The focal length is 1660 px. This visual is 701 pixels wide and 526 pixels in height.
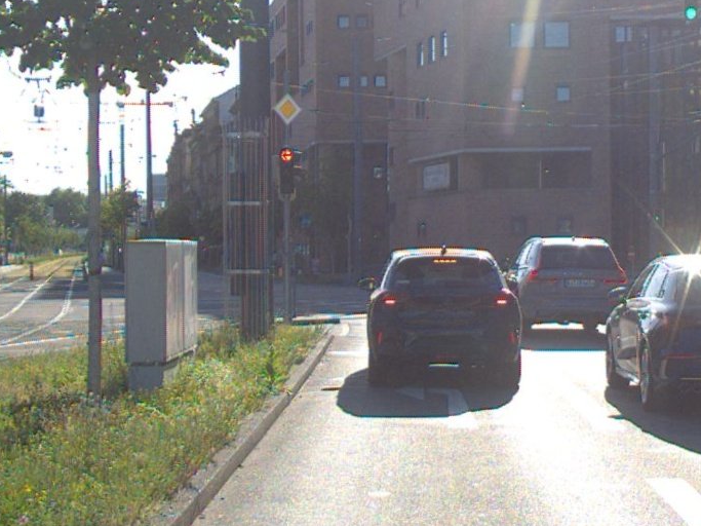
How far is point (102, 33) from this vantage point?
1339 centimetres

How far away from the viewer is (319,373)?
64.2ft

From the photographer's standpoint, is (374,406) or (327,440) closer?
(327,440)

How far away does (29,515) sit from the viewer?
8.65m

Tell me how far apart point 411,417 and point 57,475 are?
558 cm

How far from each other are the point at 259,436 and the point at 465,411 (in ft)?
10.3

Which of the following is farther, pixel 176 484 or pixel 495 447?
pixel 495 447

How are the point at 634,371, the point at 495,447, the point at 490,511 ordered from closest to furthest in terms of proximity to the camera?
the point at 490,511 → the point at 495,447 → the point at 634,371

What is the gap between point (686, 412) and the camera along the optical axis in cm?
1521

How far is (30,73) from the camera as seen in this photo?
13624 mm

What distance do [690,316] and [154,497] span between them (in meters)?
7.00

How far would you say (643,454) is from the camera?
11.9m

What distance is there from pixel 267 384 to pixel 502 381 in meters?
3.16

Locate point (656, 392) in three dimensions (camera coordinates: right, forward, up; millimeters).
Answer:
(2816, 15111, -1149)

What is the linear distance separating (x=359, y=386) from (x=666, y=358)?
4.42 meters

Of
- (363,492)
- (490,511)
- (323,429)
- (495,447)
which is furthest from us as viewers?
(323,429)

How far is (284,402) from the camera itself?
1514 cm

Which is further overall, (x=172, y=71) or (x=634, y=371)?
(x=634, y=371)

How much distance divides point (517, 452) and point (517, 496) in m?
2.01

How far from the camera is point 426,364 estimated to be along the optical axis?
18.5 metres

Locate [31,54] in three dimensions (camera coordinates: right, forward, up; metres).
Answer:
(-2.52, 13.51, 1.58)

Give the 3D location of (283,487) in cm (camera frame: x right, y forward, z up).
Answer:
(-42, 1066, -136)

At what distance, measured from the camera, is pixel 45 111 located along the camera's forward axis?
52.0 metres
